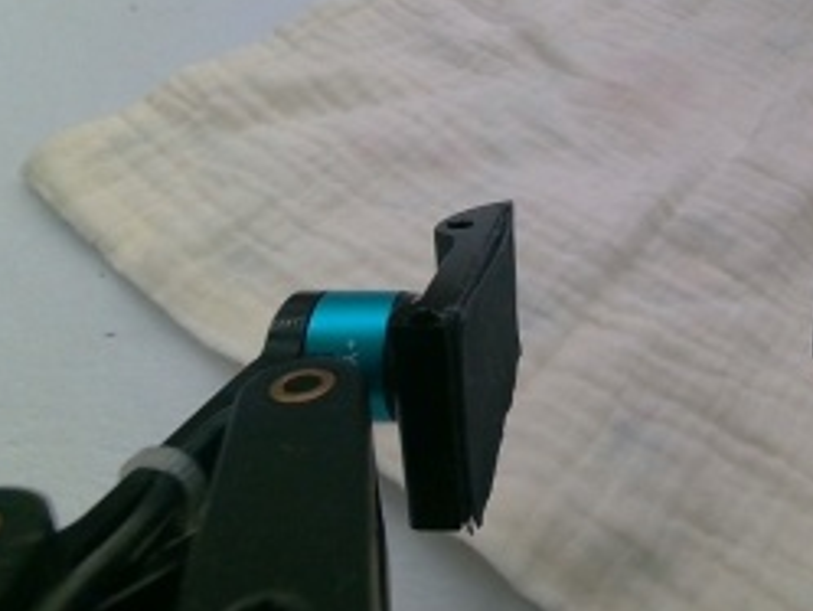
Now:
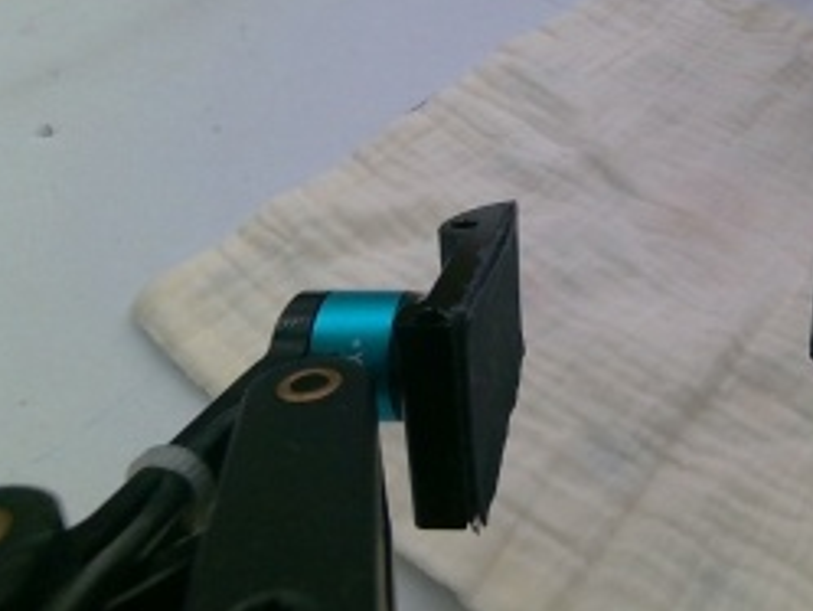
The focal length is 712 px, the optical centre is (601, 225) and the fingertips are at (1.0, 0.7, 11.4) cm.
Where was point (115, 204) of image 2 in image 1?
[16, 72]
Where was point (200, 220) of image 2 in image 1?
[105, 87]
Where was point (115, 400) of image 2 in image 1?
[1, 255]
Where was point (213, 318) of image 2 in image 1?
[110, 179]
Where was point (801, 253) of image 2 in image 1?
[743, 127]
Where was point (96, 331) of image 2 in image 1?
out of view
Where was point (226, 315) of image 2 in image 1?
[124, 176]
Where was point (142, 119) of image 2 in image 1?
out of view
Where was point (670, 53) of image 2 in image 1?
out of view
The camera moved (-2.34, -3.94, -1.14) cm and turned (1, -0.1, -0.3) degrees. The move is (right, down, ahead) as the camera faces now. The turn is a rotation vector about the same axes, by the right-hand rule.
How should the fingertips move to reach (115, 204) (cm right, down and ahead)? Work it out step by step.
Match in image 1: (16, 72)
Lens distortion: small
Corrected for the turn = (16, 72) rotated by (-1, 0.1, 0.3) degrees = (21, 82)
Shift in y = 82 - 204 = -122 px
Pixels from centre = 82 - 225 = -143 px
Depth = (focal length * move down - pixels from centre * move ahead) / shift = (712 * (-3.94) - (-143) * (-1.14)) / (-122) = (-2805.28 - 163.02) / (-122) = -2968.3 / (-122) = 24.3 cm
Right of the camera: about -16.8 cm
Down from the camera: about -0.7 cm
From the fingertips = (right, down, depth) - fingertips = (-16.8, -0.7, 24.3) - (1.0, 0.7, 11.4) = (-17.8, -1.4, 12.9) cm
Between the fingers? no
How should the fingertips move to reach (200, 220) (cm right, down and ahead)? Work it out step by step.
Match in image 1: (105, 87)
Lens distortion: small
Corrected for the turn = (105, 87) rotated by (-1, 0.1, 0.3) degrees = (109, 97)
Shift in y = 97 - 220 = -123 px
Pixels from centre = 97 - 225 = -128 px
Depth = (focal length * move down - pixels from centre * move ahead) / shift = (712 * (-3.94) - (-128) * (-1.14)) / (-123) = (-2805.28 - 145.92) / (-123) = -2951.2 / (-123) = 24.0 cm
Right of the camera = (x - centre x) * depth / focal length = (200 - 601) * 24.0 / 712 = -13.5 cm
Down from the camera = (y - centre y) * depth / focal length = (220 - 225) * 24.0 / 712 = -0.2 cm
From the fingertips = (right, down, depth) - fingertips = (-13.5, -0.2, 24.0) - (1.0, 0.7, 11.4) = (-14.5, -0.9, 12.6) cm
Between the fingers? no
